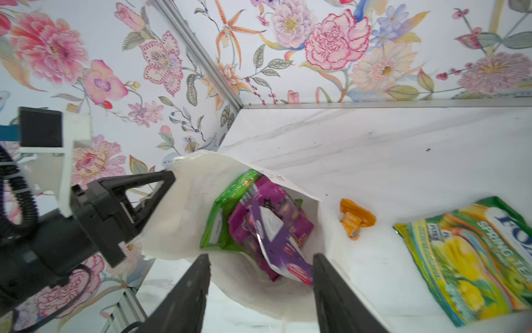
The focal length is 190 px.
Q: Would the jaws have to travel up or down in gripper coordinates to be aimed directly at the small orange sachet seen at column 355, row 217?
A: down
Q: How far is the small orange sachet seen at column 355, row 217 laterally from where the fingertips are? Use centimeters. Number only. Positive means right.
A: 18.9
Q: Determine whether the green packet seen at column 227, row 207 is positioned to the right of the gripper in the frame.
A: No.
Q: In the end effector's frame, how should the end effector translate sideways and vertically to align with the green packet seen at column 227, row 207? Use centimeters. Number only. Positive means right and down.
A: (-5.8, 12.5)
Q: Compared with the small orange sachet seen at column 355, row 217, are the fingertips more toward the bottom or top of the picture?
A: Bottom.
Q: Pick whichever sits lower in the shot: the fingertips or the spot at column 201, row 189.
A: The fingertips.
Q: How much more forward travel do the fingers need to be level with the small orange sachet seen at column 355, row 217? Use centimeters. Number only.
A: 22.3
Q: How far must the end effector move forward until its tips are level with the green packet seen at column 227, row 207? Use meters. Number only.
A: 0.191
